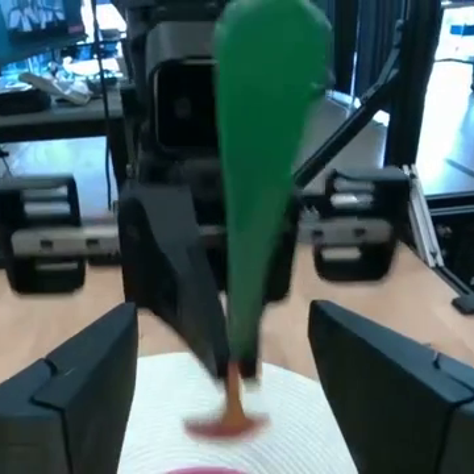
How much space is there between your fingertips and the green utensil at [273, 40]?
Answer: Around 69 mm to the green utensil at [273, 40].
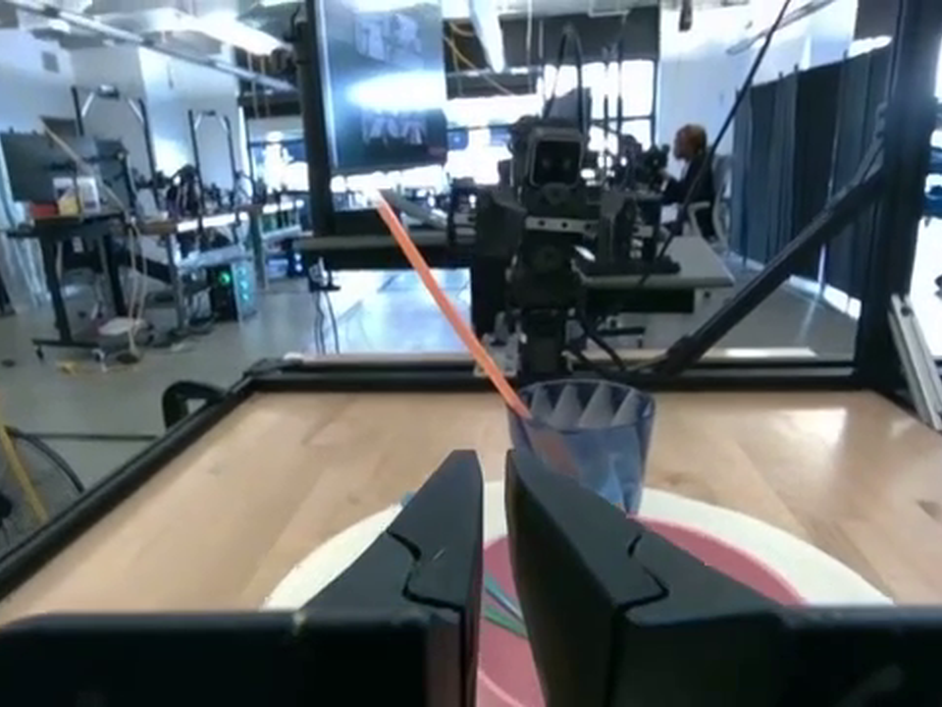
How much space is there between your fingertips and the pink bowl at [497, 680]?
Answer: Around 163 mm to the pink bowl at [497, 680].
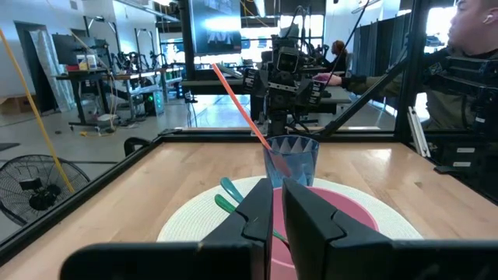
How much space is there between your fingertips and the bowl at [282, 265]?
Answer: Around 135 mm to the bowl at [282, 265].
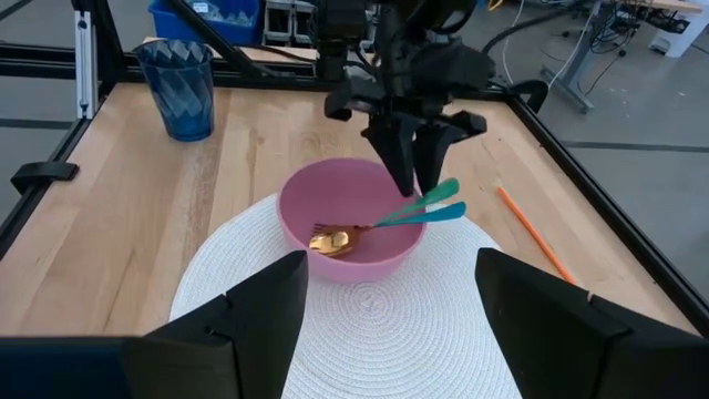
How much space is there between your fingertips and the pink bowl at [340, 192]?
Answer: Around 316 mm to the pink bowl at [340, 192].
